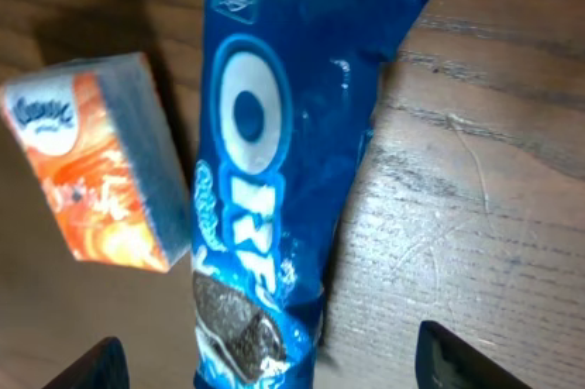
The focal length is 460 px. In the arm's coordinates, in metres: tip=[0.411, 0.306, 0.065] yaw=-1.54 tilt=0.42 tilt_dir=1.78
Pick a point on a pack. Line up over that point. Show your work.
Pack: pixel (278, 203)
Going straight down, the gripper lands at: (320, 260)
Gap right in the image ≈ -0.010 m
Gap up in the image ≈ 0.019 m
Image right, in the arm's axes = (cos(yaw), sin(yaw)) = (cos(-1.54), sin(-1.54)) = (0.031, -1.000)
Image up, in the arm's axes = (-sin(yaw), cos(yaw)) = (1.000, 0.031)
Move = gap right * image right + gap up * image up = -0.010 * (0.031, -1.000) + 0.019 * (1.000, 0.031) = (0.019, 0.011) m
Goal = tip + move = (0.411, 0.306) + (0.019, 0.011) = (0.430, 0.317) m
Distance to move = sqrt(0.019^2 + 0.011^2) = 0.022 m
Lined up before the move (within 0.02 m)? 0.022 >= 0.02, so no
